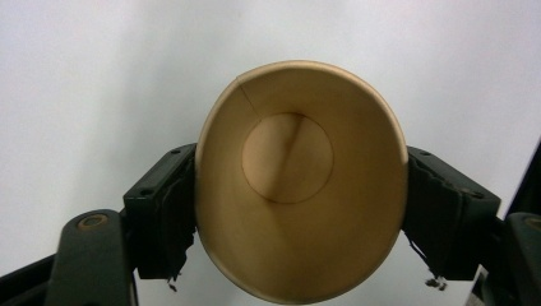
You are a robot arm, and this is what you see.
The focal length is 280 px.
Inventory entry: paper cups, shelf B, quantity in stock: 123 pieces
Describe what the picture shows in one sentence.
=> A round, tan, cup-like container is held between two black gripper fingers above a plain pale surface.
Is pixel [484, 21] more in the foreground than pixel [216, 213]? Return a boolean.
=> False
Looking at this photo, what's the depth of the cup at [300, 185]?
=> 0.159 m from the camera.
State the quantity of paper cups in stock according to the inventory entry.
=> 123 pieces
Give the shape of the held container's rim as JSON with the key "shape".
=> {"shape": "round"}
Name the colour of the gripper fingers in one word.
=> Black
